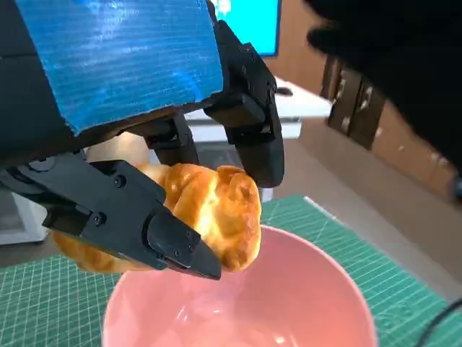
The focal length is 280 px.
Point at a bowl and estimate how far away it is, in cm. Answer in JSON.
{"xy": [294, 299], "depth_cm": 29.3}
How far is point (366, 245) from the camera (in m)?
0.443
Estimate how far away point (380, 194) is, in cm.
209.7
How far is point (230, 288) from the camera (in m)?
0.317
